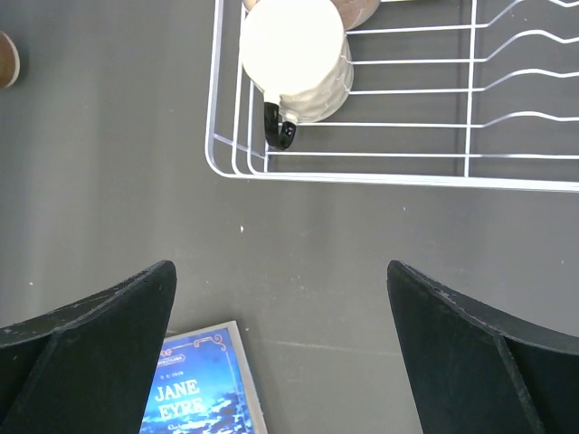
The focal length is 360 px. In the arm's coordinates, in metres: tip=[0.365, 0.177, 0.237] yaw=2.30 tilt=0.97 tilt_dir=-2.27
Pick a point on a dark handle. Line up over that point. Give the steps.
Dark handle: at (278, 139)
Spot straight below the gripper: (325, 257)
Gap right in the image: about -0.037 m
Gap up in the image: about 0.106 m
Image right, in the arm's axes = (cos(yaw), sin(yaw)) = (cos(2.30), sin(2.30)) = (-0.666, 0.746)
Image up, in the arm's axes = (-sin(yaw), cos(yaw)) = (-0.746, -0.666)
Move = gap right * image right + gap up * image up = -0.037 * (-0.666, 0.746) + 0.106 * (-0.746, -0.666) = (-0.054, -0.098) m
Goal = tip + move = (0.365, 0.177) + (-0.054, -0.098) = (0.311, 0.079) m
Distance to move = sqrt((-0.054)^2 + (-0.098)^2) = 0.112 m
Lined up before the move (within 0.02 m)? 0.112 >= 0.02, so no
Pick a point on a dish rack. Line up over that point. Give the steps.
Dish rack: at (463, 99)
Spot straight below the gripper: (325, 257)
Gap right in the image: about 0.134 m
Gap up in the image: about 0.153 m
Image right, in the arm's axes = (cos(yaw), sin(yaw)) = (cos(2.30), sin(2.30)) = (-0.666, 0.746)
Image up, in the arm's axes = (-sin(yaw), cos(yaw)) = (-0.746, -0.666)
Move = gap right * image right + gap up * image up = 0.134 * (-0.666, 0.746) + 0.153 * (-0.746, -0.666) = (-0.203, -0.002) m
Goal = tip + move = (0.365, 0.177) + (-0.203, -0.002) = (0.162, 0.175) m
Distance to move = sqrt((-0.203)^2 + (-0.002)^2) = 0.203 m
Lined up before the move (within 0.02 m)? 0.203 >= 0.02, so no
